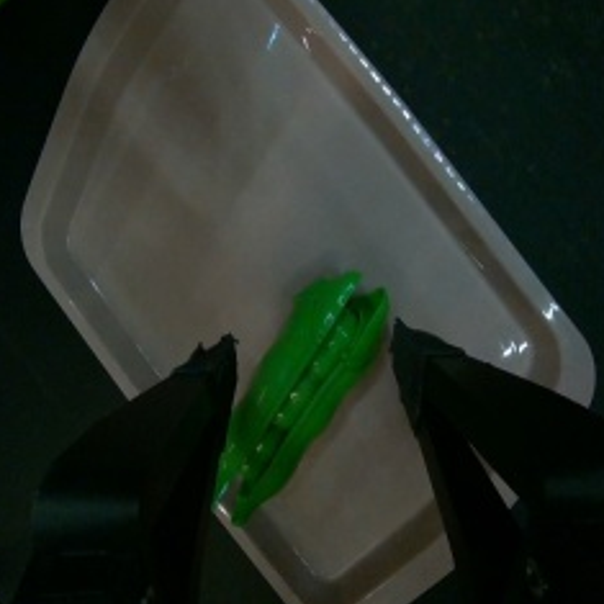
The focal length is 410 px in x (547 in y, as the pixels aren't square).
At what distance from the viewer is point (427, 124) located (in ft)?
0.49

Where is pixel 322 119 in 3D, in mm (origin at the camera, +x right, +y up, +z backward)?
(8, 55, -161)

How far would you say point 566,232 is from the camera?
144 millimetres

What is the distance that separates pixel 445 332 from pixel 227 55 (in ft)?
0.40

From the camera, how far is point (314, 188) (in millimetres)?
165

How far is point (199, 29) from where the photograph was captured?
0.555 ft

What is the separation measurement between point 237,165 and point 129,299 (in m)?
0.07

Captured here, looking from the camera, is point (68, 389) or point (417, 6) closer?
point (417, 6)

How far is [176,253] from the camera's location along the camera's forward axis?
0.18 m

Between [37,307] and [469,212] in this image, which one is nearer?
[469,212]

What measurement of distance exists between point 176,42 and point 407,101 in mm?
100

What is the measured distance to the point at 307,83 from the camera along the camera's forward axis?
161 mm

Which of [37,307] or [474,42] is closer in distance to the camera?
[474,42]

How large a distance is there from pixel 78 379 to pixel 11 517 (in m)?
0.09

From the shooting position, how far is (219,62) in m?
0.17

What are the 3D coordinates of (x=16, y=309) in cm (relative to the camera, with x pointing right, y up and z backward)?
(-15.9, -0.3, -22.0)

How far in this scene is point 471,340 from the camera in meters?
0.16

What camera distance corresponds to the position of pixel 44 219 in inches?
7.72

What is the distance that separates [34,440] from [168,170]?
15.0 cm

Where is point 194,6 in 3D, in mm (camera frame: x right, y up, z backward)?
(-46, 94, -168)

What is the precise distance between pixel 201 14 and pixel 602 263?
6.72 inches
